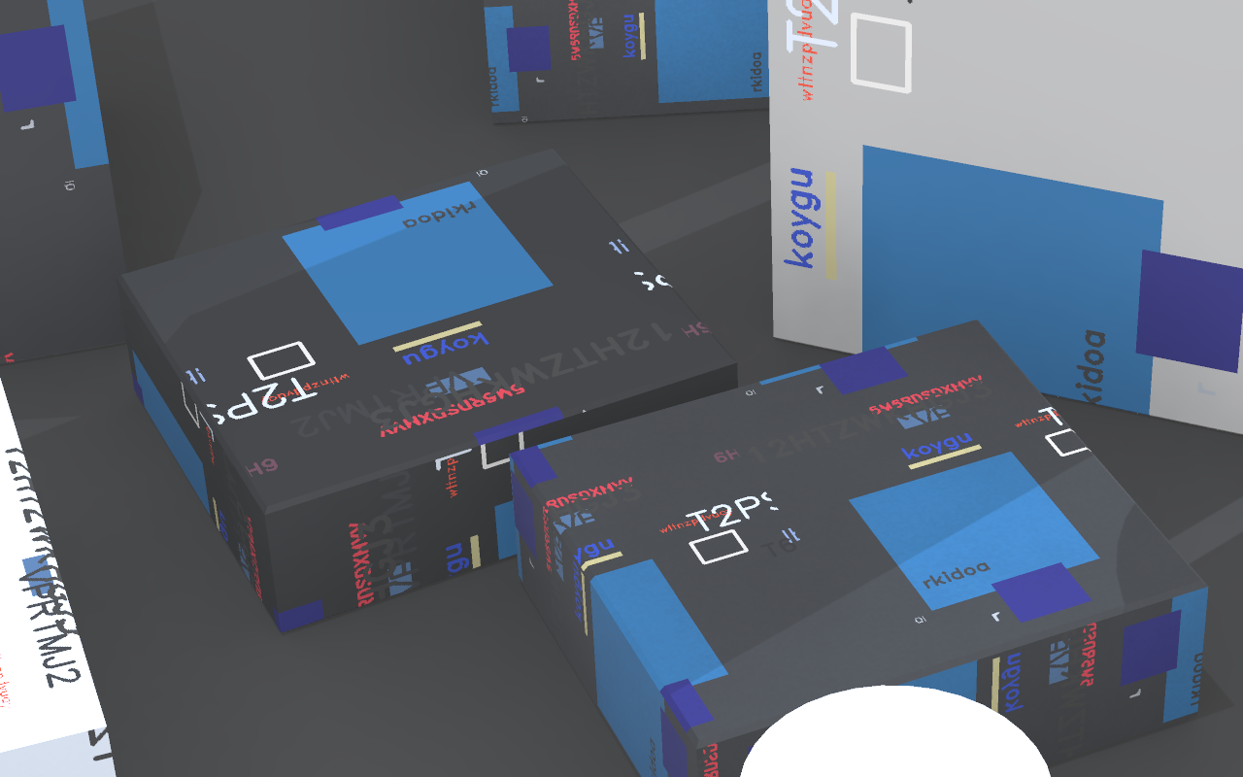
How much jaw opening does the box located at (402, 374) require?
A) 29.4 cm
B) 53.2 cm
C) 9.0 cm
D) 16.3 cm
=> C
